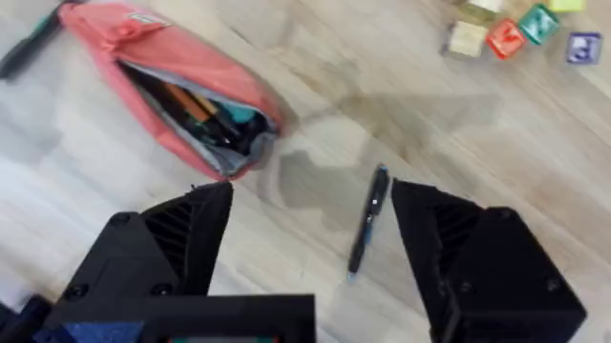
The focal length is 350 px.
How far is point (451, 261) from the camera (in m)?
0.122
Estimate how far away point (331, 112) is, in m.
0.388
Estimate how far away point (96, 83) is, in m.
0.397
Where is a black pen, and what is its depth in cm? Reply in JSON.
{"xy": [369, 218], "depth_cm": 39.9}
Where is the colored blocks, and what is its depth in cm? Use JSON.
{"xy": [506, 33], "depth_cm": 33.6}
